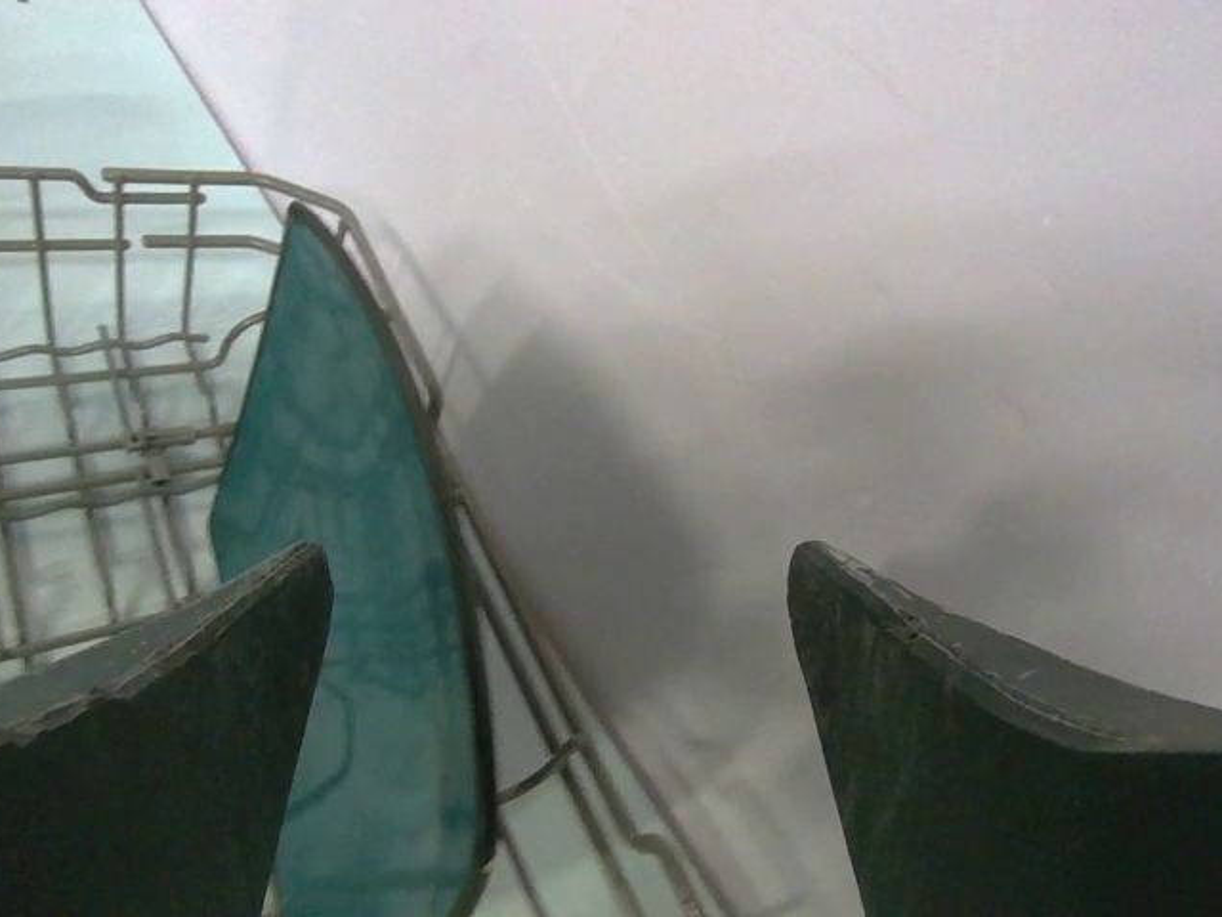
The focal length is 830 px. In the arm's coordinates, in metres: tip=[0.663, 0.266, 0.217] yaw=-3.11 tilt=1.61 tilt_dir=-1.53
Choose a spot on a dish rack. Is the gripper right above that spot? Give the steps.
Dish rack: at (2, 316)
Spot straight below the gripper: (350, 858)
Error right in the picture ≈ -0.193 m
Error up in the picture ≈ 0.209 m
Picture right, in the arm's axes = (cos(yaw), sin(yaw)) = (cos(-3.11), sin(-3.11)) = (-1.000, -0.032)
Picture up, in the arm's axes = (-sin(yaw), cos(yaw)) = (0.032, -1.000)
Move = error right × picture right + error up × picture up = -0.193 × (-1.000, -0.032) + 0.209 × (0.032, -1.000) = (0.200, -0.203) m
Goal = tip + move = (0.663, 0.266) + (0.200, -0.203) = (0.863, 0.063) m
Distance to move = √(0.200² + (-0.203)²) = 0.285 m
Lined up (within 0.02 m)? 0.285 ≥ 0.02, so no
